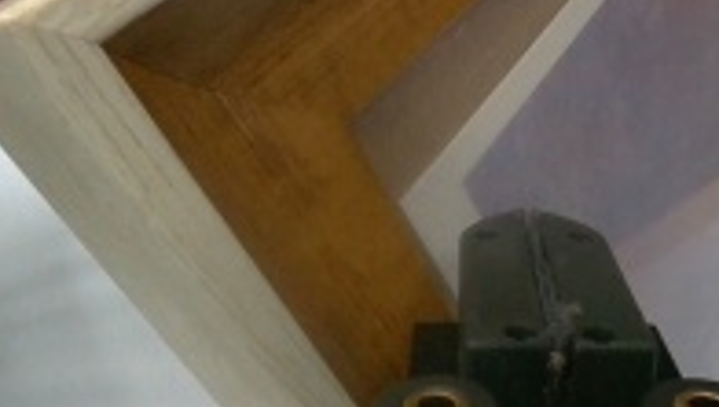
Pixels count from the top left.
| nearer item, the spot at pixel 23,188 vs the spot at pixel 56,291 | The spot at pixel 56,291 |
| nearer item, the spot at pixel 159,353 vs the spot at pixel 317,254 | The spot at pixel 317,254 |
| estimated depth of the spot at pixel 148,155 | 10 centimetres |
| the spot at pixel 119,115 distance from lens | 10 centimetres |
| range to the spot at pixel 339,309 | 9 centimetres |
